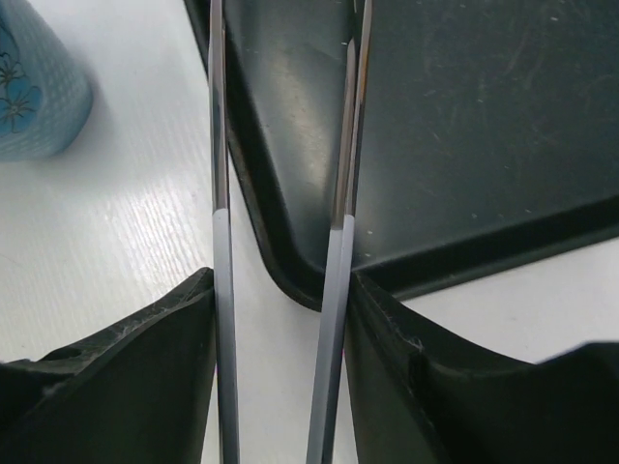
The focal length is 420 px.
When the point at [24, 151] and the point at [167, 311] are compared by camera distance, the farther is the point at [24, 151].
The camera's distance to the point at [300, 262] comes out to 206 millimetres.
A straight line from the point at [341, 418] to the point at [549, 126] would be 178 millimetres long.
The camera is separated from the point at [446, 167] by 209 millimetres.
The z-distance from the camera to the point at [549, 126] is 209 millimetres.
The camera is separated from the point at [549, 81] by 208 millimetres.
The point at [341, 418] is at a depth of 211 millimetres.
